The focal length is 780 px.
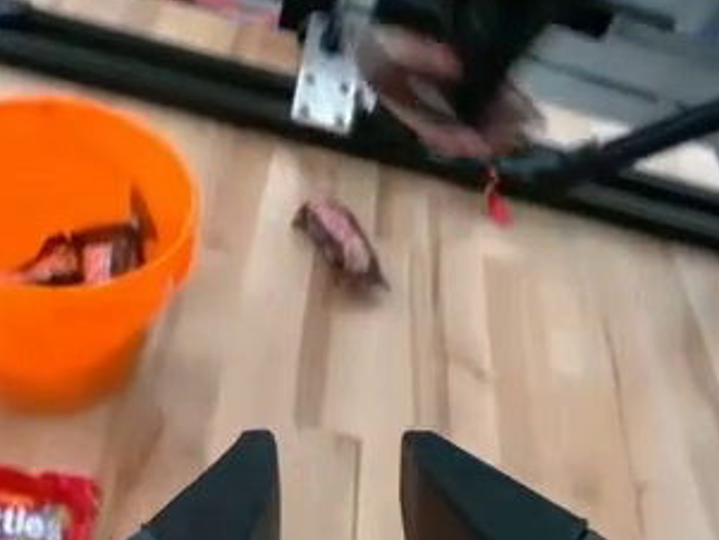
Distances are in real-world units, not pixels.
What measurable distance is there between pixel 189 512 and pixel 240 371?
1.289 feet

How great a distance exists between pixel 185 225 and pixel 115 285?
7.2 cm

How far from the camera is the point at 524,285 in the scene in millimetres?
605

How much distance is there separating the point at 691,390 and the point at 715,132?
0.672 ft

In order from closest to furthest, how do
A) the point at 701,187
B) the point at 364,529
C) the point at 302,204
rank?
1. the point at 364,529
2. the point at 302,204
3. the point at 701,187

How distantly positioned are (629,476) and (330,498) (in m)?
0.200

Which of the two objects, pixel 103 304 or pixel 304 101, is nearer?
pixel 103 304

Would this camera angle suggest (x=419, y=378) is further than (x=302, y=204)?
No

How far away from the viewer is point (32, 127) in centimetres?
41.6

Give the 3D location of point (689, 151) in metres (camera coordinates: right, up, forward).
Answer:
(0.331, 0.118, 0.838)

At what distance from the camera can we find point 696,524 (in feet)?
1.588

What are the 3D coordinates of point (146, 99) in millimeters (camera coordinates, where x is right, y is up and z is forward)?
(-176, 140, 632)

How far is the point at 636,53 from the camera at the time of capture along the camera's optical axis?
322.5 centimetres

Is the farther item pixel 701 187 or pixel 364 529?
pixel 701 187

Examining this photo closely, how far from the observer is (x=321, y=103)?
667 millimetres

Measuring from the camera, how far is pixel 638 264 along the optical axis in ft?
2.191

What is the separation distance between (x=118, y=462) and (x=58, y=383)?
0.053 meters

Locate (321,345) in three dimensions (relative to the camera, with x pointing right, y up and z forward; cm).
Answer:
(-2.6, -4.9, 49.8)

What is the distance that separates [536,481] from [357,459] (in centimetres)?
11.2

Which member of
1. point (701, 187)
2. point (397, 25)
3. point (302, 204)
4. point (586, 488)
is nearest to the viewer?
point (397, 25)

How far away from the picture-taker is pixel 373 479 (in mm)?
436

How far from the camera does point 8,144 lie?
41.1 cm

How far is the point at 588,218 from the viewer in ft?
2.287
